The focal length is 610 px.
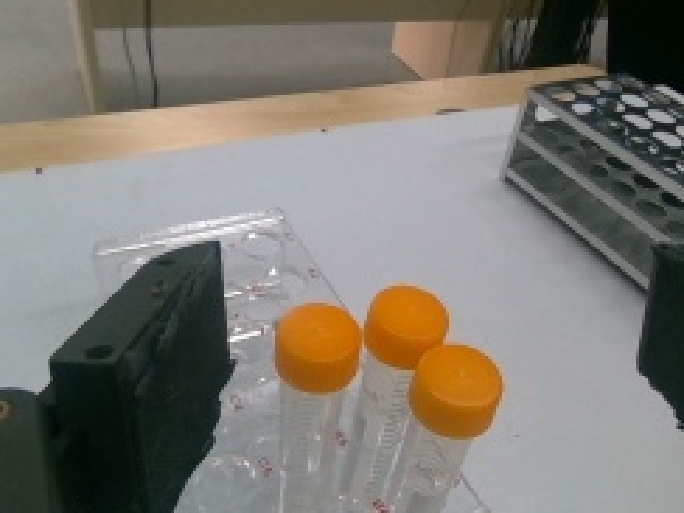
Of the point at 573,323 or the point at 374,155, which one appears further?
the point at 374,155

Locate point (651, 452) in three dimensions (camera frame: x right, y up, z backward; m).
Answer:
(0.144, -0.091, -0.273)

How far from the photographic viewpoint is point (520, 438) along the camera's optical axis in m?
0.272

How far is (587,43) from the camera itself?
1.499 metres

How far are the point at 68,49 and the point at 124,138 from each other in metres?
1.945

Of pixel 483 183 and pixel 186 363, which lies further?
pixel 483 183

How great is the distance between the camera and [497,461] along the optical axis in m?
0.262

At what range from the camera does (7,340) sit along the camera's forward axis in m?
0.286

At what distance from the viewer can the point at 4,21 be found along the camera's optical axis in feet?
7.439

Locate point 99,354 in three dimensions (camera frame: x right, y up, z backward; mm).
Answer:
(-27, -11, -69)

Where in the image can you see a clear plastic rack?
(200,236)

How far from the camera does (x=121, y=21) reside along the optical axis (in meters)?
1.449

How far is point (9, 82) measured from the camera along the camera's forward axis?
75.33 inches

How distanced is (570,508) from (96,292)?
0.247 m

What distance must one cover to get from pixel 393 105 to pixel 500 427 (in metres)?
0.359

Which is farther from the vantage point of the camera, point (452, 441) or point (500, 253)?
point (500, 253)

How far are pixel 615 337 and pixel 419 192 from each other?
0.161 m

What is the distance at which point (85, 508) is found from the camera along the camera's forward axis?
7.1 centimetres
